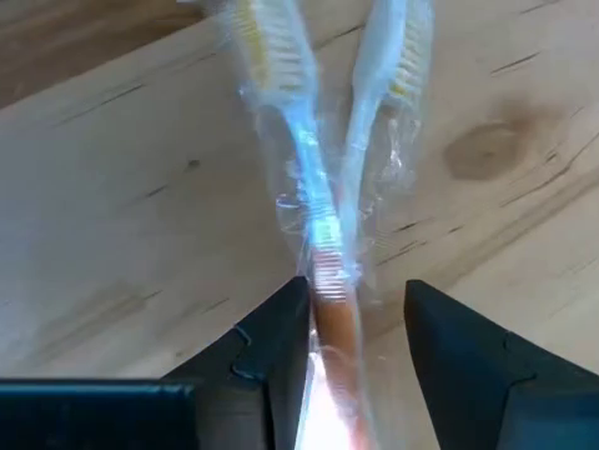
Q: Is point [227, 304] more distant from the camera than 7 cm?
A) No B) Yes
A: B)
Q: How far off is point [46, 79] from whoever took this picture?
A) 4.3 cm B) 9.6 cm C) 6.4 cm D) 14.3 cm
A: B)
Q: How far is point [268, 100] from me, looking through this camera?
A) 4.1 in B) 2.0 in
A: A)
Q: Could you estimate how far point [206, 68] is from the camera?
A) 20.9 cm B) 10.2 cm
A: B)
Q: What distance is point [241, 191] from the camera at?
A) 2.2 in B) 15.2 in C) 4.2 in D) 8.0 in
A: C)
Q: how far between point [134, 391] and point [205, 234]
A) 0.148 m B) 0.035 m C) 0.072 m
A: C)
